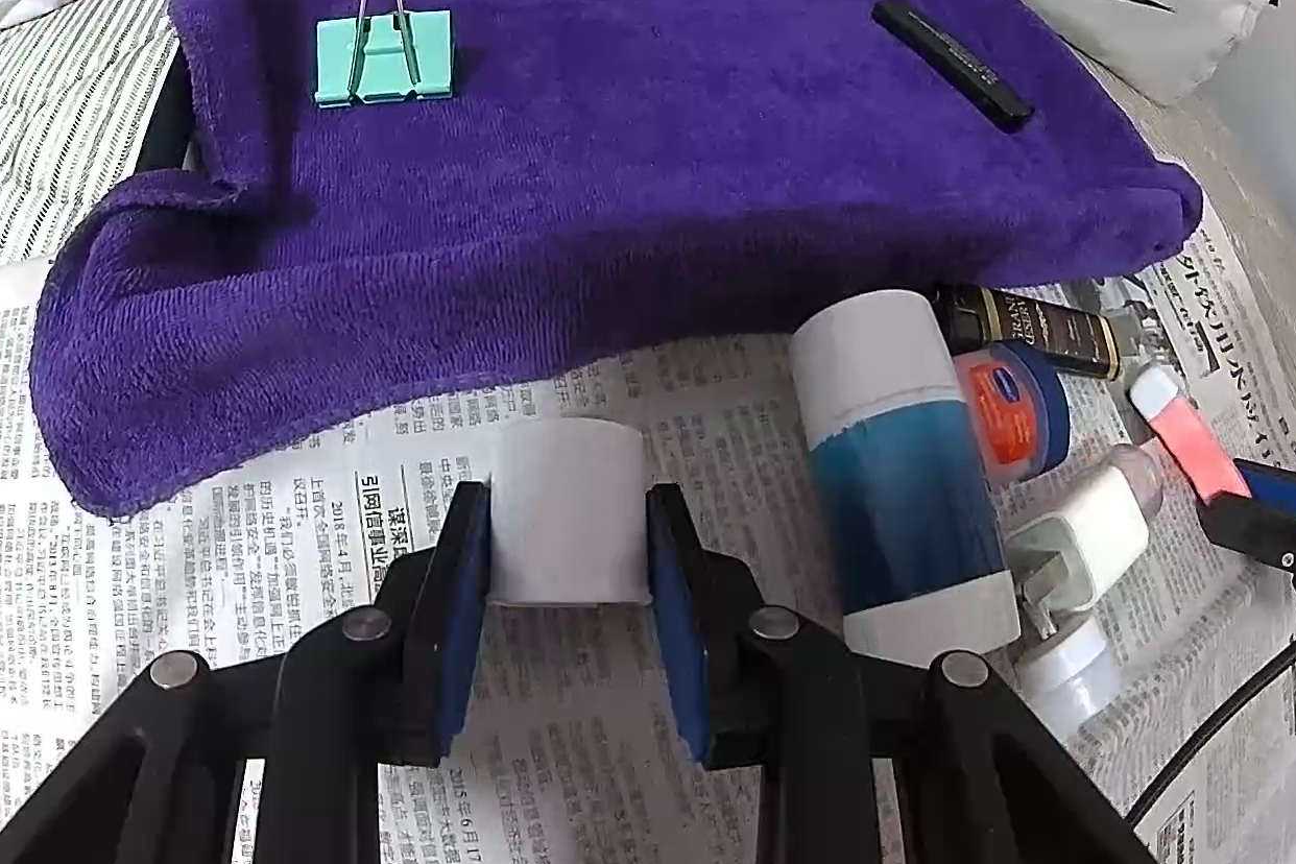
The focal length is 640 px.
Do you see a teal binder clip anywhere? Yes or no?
Yes.
